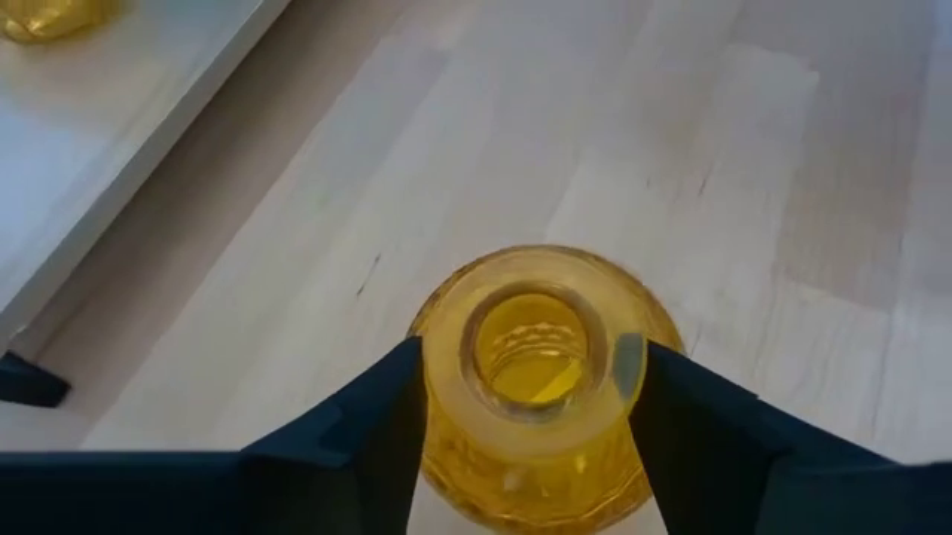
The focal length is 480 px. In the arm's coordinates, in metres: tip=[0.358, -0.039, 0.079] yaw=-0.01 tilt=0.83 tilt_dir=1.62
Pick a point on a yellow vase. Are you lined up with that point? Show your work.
Yellow vase: at (527, 321)
Going straight down, the gripper lands at: (524, 356)
Offset right in the image ≈ 0.001 m
Offset up in the image ≈ 0.006 m
Image right, in the arm's axes = (cos(yaw), sin(yaw)) = (cos(-0.01), sin(-0.01)) = (1.000, -0.010)
Image up, in the arm's axes = (-sin(yaw), cos(yaw)) = (0.010, 1.000)
Move = offset right × image right + offset up × image up = 0.001 × (1.000, -0.010) + 0.006 × (0.010, 1.000) = (0.001, 0.006) m
Goal = tip + move = (0.358, -0.039) + (0.001, 0.006) = (0.359, -0.033) m
Length of the move = √(0.001² + 0.006²) = 0.006 m
Lined up (within 0.02 m)? 0.006 < 0.02, so yes
